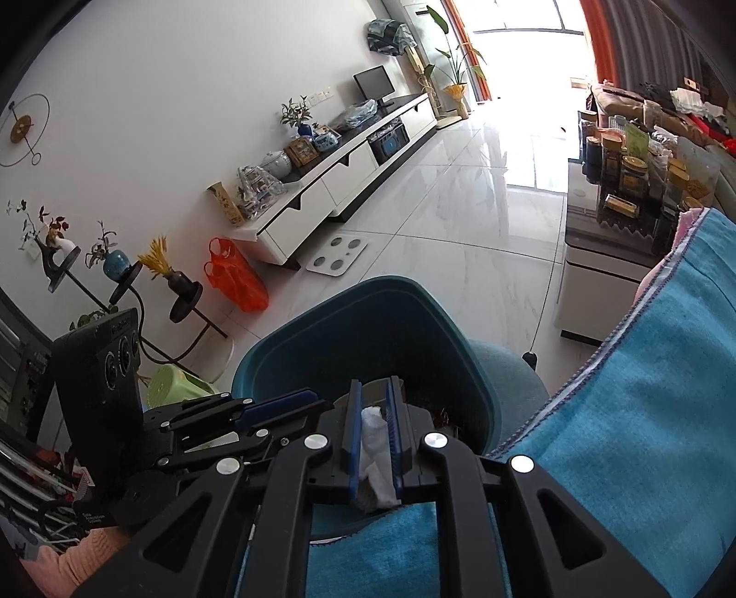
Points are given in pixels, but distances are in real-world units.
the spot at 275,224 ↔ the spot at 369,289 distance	1.3 metres
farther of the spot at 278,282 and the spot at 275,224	The spot at 278,282
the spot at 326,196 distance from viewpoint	1.6 metres
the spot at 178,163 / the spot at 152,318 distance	0.9 metres
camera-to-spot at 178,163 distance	1.1 metres
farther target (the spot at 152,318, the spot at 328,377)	The spot at 152,318
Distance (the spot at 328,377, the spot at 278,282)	1.4 metres
